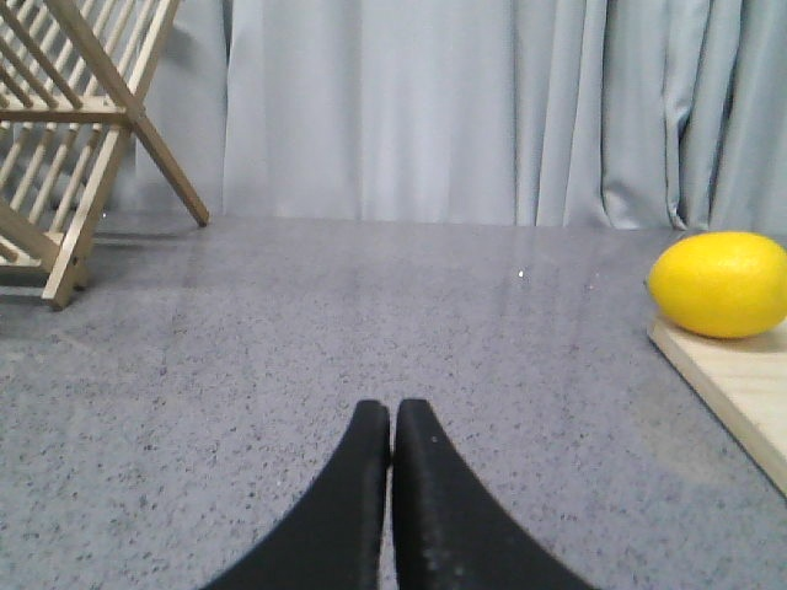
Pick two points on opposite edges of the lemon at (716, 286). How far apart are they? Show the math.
Physical size ≈ 6.6 cm
Endpoints: (716, 232), (716, 337)
Size in the image = 337 - 232 = 105 px
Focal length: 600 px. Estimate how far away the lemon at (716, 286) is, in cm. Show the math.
Distance = focal length × physical size / size in the image = 600 × 6.6 / 105 = 37.7 cm
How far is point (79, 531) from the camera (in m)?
0.250
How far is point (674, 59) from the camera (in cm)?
68.7
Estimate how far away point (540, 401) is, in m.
0.353
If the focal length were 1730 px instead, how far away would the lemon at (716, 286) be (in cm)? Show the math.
Distance = focal length × physical size / size in the image = 1730 × 6.6 / 105 = 108.7 cm
